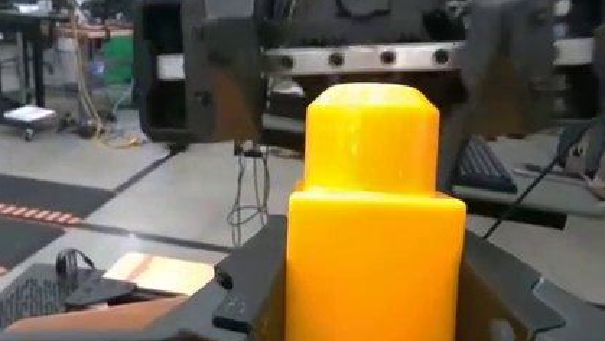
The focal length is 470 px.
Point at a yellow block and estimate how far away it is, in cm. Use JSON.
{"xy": [373, 249], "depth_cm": 7.8}
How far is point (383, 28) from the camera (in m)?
0.192
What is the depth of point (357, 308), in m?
0.078
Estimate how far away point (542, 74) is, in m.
0.162
